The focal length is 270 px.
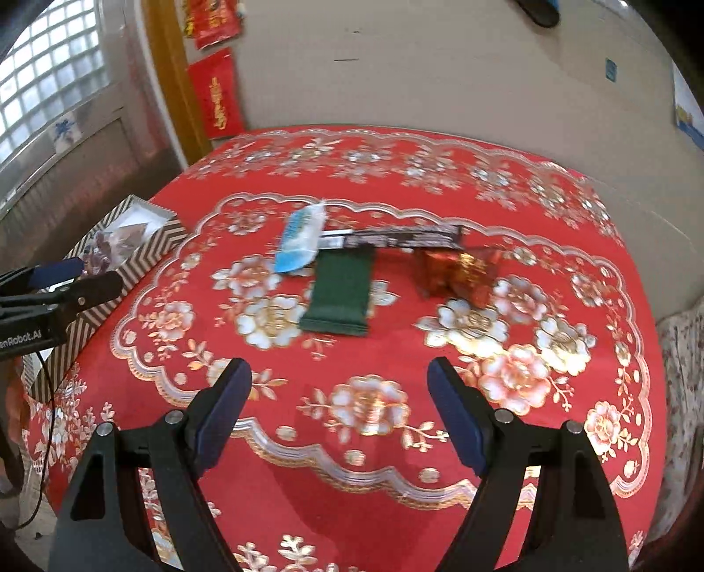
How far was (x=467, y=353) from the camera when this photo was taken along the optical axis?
0.601 ft

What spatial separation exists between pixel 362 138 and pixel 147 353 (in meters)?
0.485

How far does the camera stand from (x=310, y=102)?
515mm

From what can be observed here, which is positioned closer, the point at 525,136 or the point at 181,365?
the point at 181,365

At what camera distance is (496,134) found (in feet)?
1.364

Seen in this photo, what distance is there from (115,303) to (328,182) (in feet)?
1.066

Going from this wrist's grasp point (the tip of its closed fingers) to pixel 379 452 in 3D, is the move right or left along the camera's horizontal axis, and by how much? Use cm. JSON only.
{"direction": "right", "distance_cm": 2.6}

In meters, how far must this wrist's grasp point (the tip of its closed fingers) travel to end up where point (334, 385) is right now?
0.061

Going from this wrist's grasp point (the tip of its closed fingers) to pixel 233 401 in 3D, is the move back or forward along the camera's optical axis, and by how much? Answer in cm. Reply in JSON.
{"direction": "back", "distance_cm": 3.9}

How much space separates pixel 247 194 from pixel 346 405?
1.045ft

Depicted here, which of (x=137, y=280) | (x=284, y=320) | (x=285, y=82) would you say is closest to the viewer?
(x=284, y=320)

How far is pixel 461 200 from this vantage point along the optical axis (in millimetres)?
304

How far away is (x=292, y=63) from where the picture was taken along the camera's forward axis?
445 mm

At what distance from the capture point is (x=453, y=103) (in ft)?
1.342

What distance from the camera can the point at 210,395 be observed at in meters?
0.081

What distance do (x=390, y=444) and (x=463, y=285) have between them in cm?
13.1

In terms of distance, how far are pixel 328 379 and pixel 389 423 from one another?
0.053 meters

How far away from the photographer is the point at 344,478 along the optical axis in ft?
0.457

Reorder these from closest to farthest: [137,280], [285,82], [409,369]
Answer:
1. [409,369]
2. [137,280]
3. [285,82]

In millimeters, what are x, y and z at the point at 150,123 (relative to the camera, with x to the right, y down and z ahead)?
(-521, -456, 511)

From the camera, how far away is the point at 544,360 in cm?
16.5

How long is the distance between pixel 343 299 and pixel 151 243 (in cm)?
24.7

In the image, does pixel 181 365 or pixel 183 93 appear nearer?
pixel 181 365

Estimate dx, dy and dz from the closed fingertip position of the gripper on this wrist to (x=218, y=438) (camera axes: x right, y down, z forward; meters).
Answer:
(-0.040, 0.012, -0.057)

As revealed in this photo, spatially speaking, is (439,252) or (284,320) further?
(284,320)

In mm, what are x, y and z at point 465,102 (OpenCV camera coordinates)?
(250, -364, 396)

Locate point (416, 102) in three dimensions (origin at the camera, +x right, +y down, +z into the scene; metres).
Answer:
(0.159, -0.378, 0.439)
